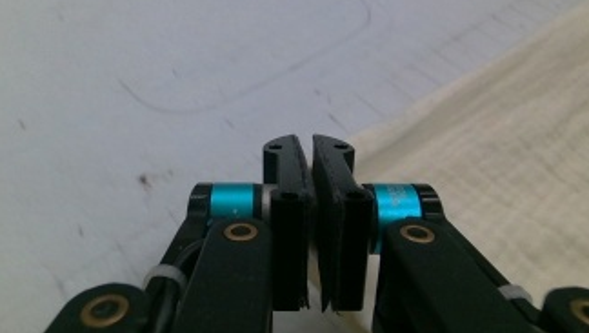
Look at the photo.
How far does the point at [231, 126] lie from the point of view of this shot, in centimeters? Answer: It's about 16.3 cm away.
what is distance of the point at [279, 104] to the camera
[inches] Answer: Depth: 6.9 in.
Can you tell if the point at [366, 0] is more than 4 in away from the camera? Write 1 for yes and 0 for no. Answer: 1
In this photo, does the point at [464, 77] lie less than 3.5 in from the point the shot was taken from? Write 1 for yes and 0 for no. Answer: 0
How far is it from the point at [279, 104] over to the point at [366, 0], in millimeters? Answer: I get 103 mm.
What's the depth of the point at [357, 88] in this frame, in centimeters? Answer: The depth is 18.7 cm.
